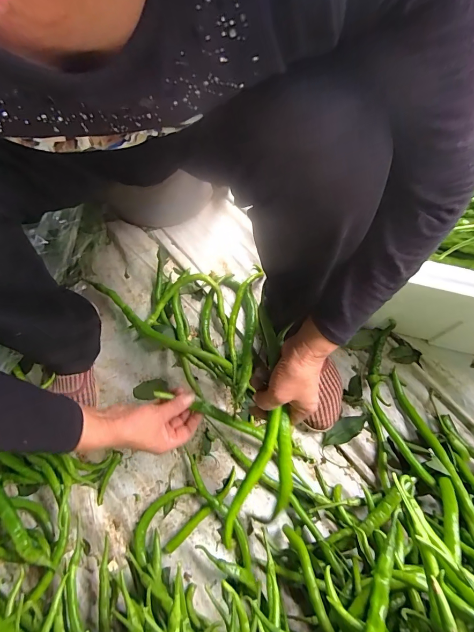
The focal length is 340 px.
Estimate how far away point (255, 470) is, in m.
0.404
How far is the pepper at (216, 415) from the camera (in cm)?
49.5
